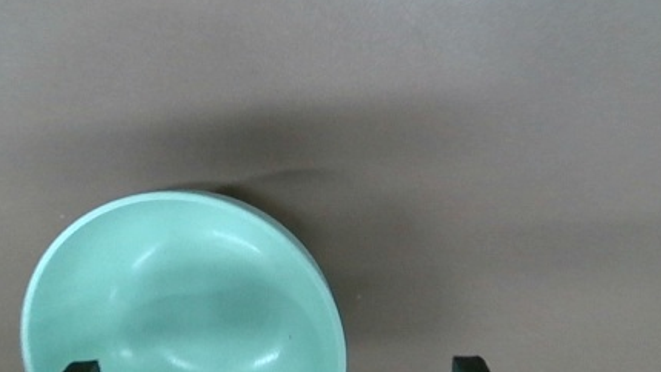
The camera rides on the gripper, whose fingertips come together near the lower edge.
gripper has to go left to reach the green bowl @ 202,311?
Yes.
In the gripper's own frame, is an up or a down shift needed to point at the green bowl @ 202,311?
Move the gripper down.
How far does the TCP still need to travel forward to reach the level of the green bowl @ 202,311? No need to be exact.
Still 5 in.
